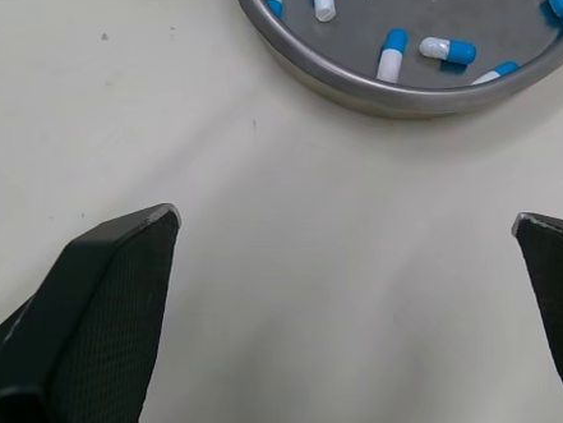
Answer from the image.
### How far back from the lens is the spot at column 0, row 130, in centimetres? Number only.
16.2

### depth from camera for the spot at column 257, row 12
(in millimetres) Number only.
154

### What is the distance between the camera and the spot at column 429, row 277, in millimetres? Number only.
154

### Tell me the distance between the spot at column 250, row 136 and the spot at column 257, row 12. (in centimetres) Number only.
3.9

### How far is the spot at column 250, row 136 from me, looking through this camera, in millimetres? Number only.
167

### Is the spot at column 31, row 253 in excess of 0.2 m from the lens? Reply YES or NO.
NO

